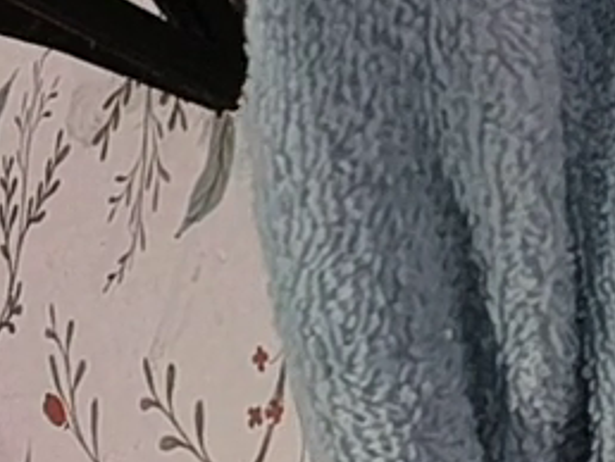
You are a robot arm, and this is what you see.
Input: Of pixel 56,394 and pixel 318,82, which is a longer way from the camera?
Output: pixel 56,394
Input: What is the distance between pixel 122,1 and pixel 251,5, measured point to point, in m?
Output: 0.044
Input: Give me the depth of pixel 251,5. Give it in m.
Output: 0.103
